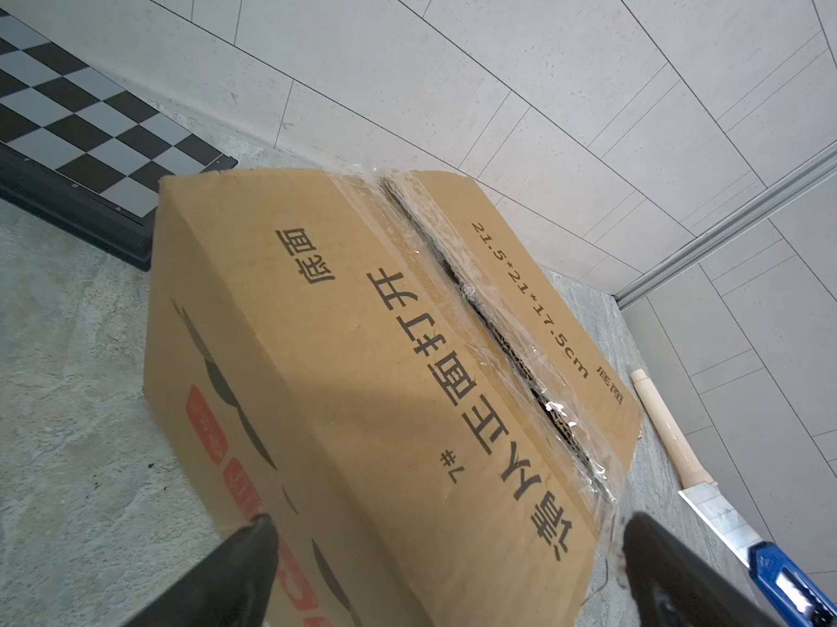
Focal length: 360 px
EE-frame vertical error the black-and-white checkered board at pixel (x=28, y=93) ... up by 0.115 m
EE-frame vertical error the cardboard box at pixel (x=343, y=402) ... up by 0.008 m
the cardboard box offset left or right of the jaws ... left by 0.037 m
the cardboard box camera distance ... 0.127 m
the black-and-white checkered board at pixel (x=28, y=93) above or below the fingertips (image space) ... above
